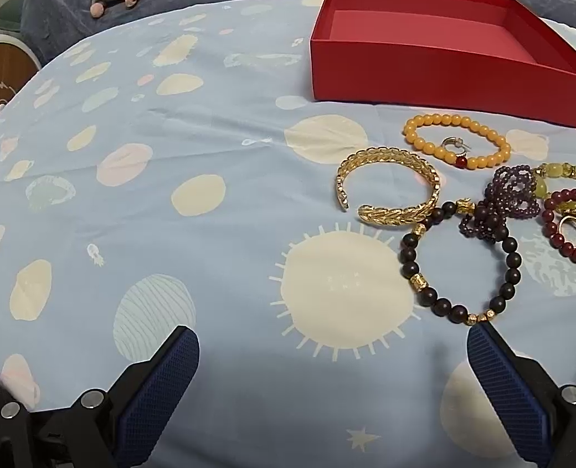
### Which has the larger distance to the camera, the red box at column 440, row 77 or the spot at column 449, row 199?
It would be the red box at column 440, row 77.

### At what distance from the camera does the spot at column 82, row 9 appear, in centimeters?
Around 80.6 centimeters.

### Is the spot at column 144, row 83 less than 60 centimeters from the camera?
yes

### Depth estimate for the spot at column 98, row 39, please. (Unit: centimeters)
Around 47.8 centimeters.

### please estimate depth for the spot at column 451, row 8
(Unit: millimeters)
I'd say 331 millimeters.

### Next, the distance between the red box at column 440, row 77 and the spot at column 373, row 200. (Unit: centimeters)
They're about 11.1 centimeters apart.

